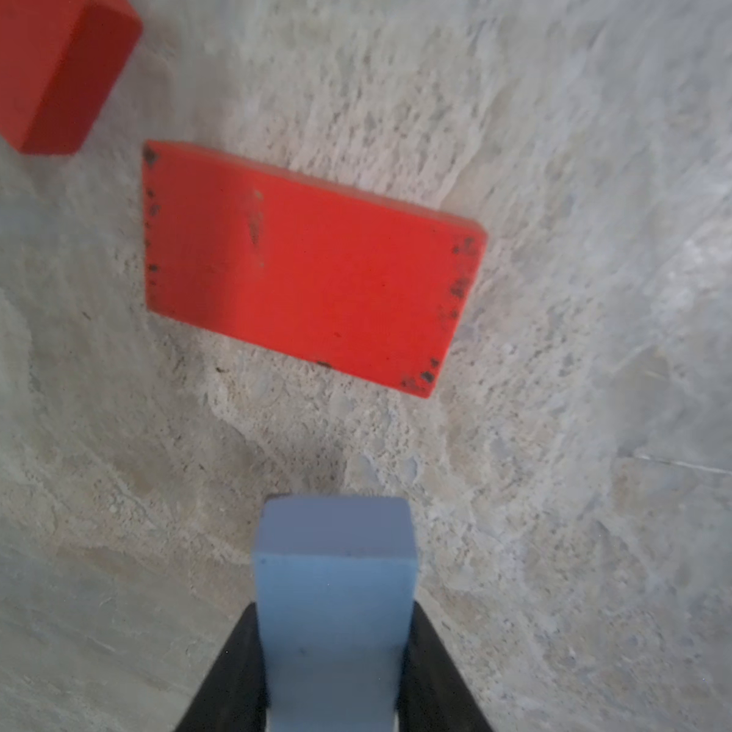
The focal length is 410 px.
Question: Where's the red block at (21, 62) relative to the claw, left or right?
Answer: Left!

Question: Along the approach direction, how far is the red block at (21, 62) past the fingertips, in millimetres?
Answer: Still 20 millimetres.

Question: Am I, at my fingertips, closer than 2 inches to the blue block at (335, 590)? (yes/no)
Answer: Yes.

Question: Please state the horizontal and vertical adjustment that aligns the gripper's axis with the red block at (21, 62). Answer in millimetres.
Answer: The gripper should go 51 millimetres left and 102 millimetres up.

